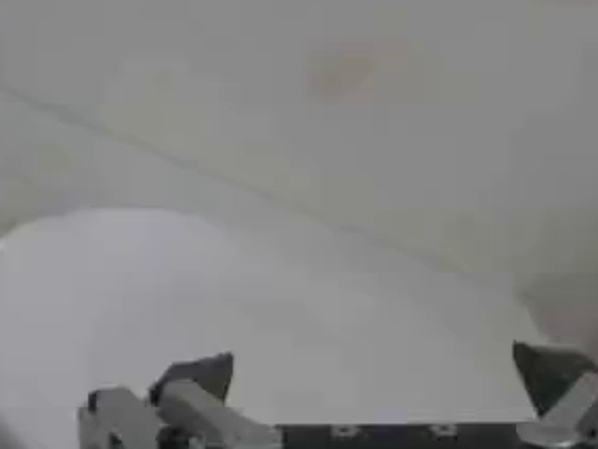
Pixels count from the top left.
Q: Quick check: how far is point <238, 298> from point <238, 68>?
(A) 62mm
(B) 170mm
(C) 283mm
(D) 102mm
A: (C) 283mm
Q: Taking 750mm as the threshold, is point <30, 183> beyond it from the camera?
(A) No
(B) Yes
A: (A) No
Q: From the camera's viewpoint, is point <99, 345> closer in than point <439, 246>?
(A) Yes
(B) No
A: (A) Yes
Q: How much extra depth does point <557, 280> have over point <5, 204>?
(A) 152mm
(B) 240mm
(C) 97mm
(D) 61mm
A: (B) 240mm
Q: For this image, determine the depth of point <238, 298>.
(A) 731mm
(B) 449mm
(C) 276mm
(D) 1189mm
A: (B) 449mm
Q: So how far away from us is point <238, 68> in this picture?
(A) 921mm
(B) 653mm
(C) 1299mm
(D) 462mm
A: (B) 653mm
